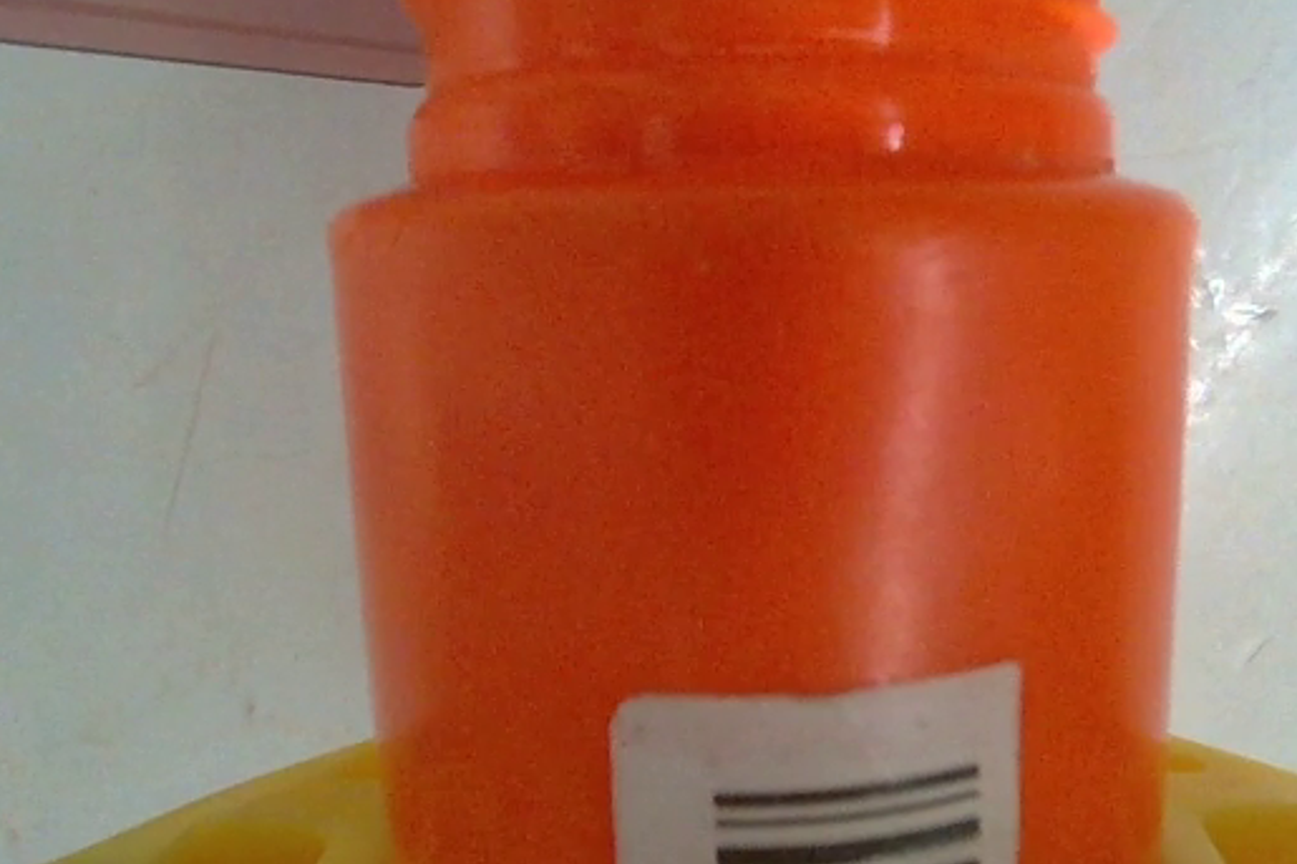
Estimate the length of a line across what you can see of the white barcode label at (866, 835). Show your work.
Real span ≈ 2.3 cm
Edge pixels: (615, 835), (1018, 835)
Span in pixels = 1018 − 615 = 403 px
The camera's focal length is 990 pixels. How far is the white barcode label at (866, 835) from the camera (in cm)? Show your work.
Depth = focal length × real span ÷ span in pixels = 990 × 2.3 ÷ 403 = 5.7 cm
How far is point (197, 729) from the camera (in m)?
0.132
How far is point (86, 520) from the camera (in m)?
0.122
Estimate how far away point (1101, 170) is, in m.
0.065
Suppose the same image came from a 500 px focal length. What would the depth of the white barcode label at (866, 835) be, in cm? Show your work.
Depth = focal length × real span ÷ span in pixels = 500 × 2.3 ÷ 403 = 2.9 cm
